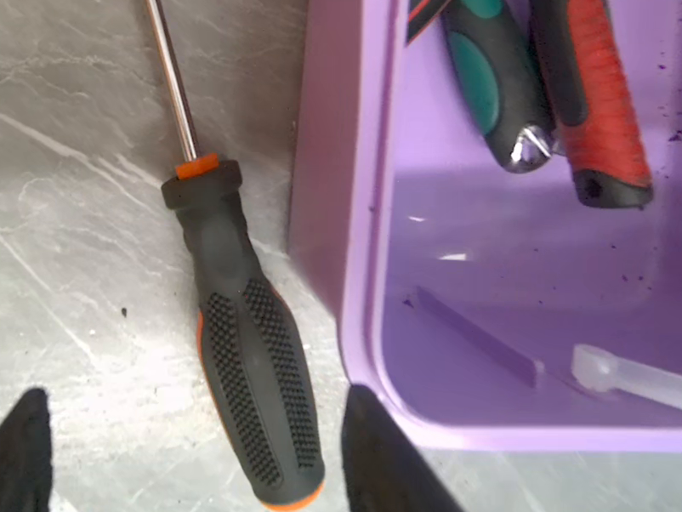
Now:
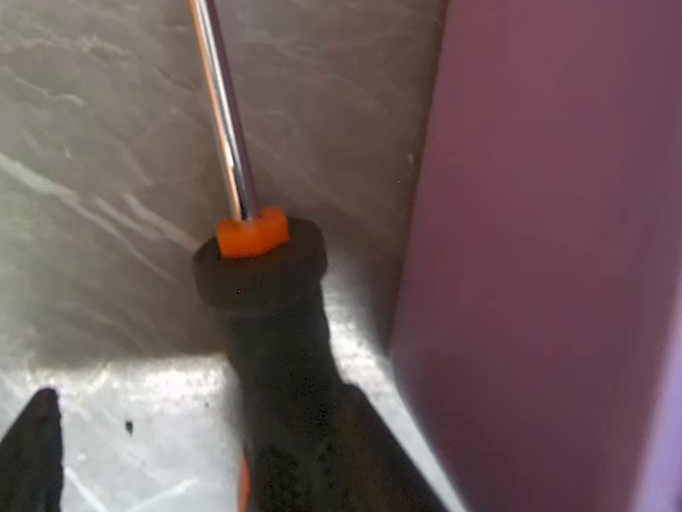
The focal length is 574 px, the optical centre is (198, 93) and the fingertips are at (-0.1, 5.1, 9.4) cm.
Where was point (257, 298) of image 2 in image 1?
[196, 196]
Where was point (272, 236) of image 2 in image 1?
[207, 164]
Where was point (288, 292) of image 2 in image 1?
[215, 192]
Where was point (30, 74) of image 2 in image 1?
[55, 80]
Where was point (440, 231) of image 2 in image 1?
[307, 157]
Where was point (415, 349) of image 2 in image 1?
[304, 249]
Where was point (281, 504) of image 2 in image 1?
[222, 326]
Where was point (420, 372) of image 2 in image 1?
[308, 264]
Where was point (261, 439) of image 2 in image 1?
[207, 293]
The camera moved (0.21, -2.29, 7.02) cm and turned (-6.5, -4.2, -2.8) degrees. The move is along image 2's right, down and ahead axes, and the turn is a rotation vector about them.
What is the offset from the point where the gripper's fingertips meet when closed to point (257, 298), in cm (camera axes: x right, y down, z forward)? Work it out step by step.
Match in image 1: (196, 196)
Lens distortion: small
Without the rotation = (196, 196) rotated by (6.5, 4.2, 2.8) degrees = (235, 131)
Disparity in y = 131 − 298 = -167 px
Pixels from centre = 131 − 93 = 38 px
Depth = (focal length × move down − pixels from centre × move ahead) / disparity = (574 × (-2.29) − 38 × 7.02) / (-167) = (-1314.46 − 266.76) / (-167) = -1581.22 / (-167) = 9.5 cm
Right of the camera ≈ 1.0 cm
Down from the camera ≈ 3.2 cm
From the fingertips = (right, down, depth) − fingertips = (1.0, 3.2, 9.5) − (-0.1, 5.1, 9.4) = (1.1, -1.9, 0.1) cm
Would closing now pinch that exact spot? maybe
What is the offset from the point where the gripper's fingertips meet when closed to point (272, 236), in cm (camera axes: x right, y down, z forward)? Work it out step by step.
Match in image 1: (207, 164)
Lens distortion: small
Without the rotation = (207, 164) rotated by (6.5, 4.2, 2.8) degrees = (247, 100)
Disparity in y = 100 − 236 = -136 px
Pixels from centre = 100 − 93 = 7 px
Depth = (focal length × move down − pixels from centre × move ahead) / disparity = (574 × (-2.29) − 7 × 7.02) / (-136) = (-1314.46 − 49.14) / (-136) = -1363.6 / (-136) = 10.0 cm
Right of the camera ≈ 1.3 cm
Down from the camera ≈ 2.3 cm
From the fingertips = (right, down, depth) − fingertips = (1.3, 2.3, 10.0) − (-0.1, 5.1, 9.4) = (1.4, -2.8, 0.6) cm
Would closing now pinch that exact spot? no
